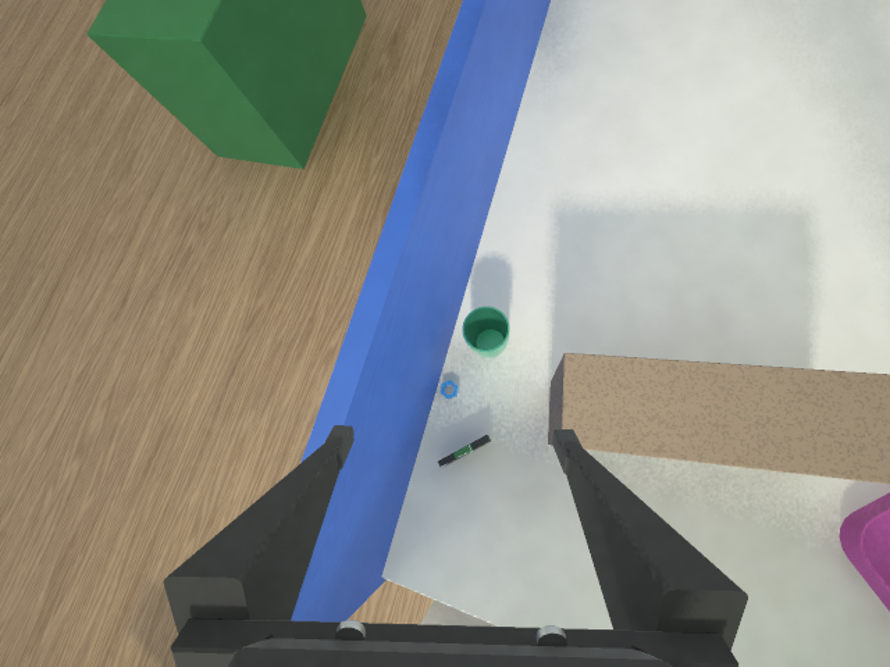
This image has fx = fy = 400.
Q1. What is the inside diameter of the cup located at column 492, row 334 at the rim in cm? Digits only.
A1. 4.6

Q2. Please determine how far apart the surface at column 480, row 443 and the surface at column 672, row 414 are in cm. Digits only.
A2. 19.8

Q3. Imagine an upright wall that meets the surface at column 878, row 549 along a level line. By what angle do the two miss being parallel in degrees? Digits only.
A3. 90

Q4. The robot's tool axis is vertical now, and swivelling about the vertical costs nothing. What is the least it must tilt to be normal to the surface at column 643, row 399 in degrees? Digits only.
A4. 0

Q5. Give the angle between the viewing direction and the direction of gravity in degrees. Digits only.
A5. 18

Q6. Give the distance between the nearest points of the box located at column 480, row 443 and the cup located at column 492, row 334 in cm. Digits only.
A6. 8.4

